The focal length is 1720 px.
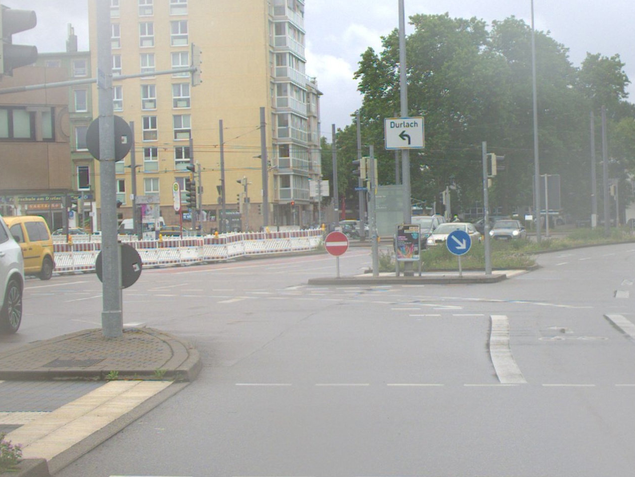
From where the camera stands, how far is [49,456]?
11.2 metres

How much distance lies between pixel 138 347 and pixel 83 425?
6.17 m

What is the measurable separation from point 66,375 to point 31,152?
49950mm

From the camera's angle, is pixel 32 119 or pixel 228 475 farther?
pixel 32 119

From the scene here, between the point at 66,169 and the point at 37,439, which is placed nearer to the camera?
the point at 37,439

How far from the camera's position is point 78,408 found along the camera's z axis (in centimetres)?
1393

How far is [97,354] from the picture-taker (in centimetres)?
1845

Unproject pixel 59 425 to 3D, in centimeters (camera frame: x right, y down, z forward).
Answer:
(-193, 138, 1289)

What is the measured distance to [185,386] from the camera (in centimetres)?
1588

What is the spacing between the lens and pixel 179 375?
16.1m

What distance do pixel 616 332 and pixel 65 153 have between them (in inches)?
1803

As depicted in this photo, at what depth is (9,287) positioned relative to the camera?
2287 cm

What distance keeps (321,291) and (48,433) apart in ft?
78.1

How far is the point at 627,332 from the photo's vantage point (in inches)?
911

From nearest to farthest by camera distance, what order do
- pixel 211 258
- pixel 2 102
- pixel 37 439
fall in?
pixel 37 439 < pixel 2 102 < pixel 211 258

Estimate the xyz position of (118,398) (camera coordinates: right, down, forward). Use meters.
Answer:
(-1.70, 1.36, 14.75)

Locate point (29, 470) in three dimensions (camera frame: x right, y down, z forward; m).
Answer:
(-1.63, 1.31, 9.81)

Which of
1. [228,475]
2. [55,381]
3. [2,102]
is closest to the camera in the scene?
[228,475]

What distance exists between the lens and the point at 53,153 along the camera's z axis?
2593 inches

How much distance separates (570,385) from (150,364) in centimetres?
412

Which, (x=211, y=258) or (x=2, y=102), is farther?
(x=211, y=258)

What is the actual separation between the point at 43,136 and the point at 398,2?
27.5 metres

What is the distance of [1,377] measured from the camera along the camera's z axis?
1630 centimetres
